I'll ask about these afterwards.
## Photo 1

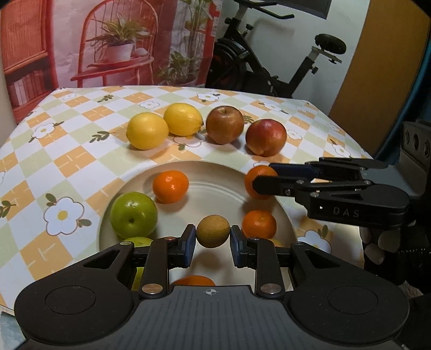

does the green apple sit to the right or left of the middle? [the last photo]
left

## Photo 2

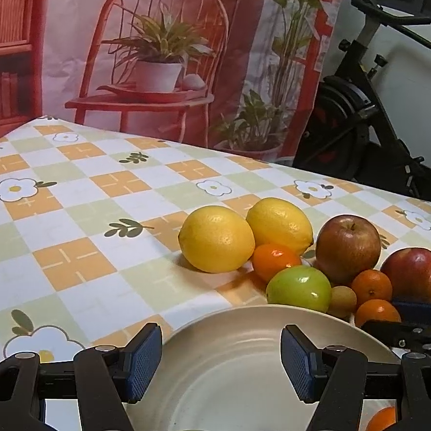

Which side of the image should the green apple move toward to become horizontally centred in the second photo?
left

